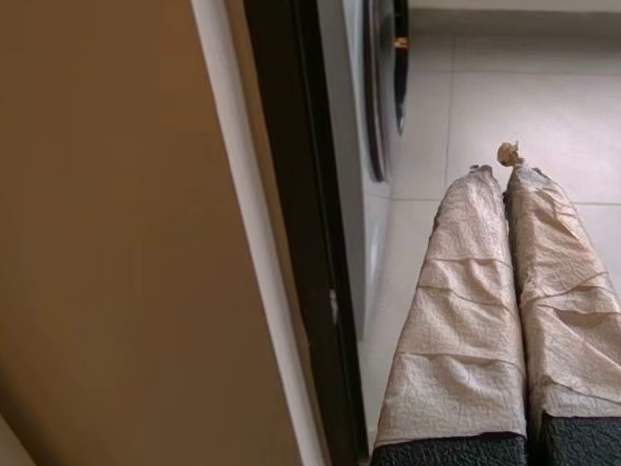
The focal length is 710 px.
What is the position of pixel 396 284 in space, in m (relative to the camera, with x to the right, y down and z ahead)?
(0.181, 0.105, 1.453)

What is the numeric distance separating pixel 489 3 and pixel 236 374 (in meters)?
1.92

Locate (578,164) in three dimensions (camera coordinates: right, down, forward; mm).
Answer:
(669, -172, 1687)

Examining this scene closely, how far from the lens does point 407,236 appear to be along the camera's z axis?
5.212ft

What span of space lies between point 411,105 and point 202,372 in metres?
1.44

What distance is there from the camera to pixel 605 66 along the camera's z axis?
2.04 meters

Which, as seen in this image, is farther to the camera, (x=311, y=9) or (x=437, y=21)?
(x=437, y=21)

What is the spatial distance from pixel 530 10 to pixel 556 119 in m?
0.59

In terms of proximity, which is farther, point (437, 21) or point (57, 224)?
point (437, 21)

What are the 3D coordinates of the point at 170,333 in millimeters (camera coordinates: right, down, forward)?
(-123, 92, 684)

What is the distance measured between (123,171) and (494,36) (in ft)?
6.36

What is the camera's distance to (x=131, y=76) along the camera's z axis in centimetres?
50.5

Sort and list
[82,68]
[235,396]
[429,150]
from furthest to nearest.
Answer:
[429,150]
[235,396]
[82,68]

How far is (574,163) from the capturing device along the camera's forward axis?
1.69 metres

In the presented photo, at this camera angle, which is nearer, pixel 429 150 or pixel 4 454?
pixel 4 454

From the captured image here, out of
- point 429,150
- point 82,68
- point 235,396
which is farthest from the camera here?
point 429,150

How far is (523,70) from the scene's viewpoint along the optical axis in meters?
2.08

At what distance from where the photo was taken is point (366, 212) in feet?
3.63

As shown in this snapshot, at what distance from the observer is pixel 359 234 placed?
108.0 cm

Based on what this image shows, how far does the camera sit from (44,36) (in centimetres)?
49.9

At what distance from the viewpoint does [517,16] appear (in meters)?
2.28

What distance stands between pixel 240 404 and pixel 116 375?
124mm

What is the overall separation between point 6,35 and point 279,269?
0.31 metres
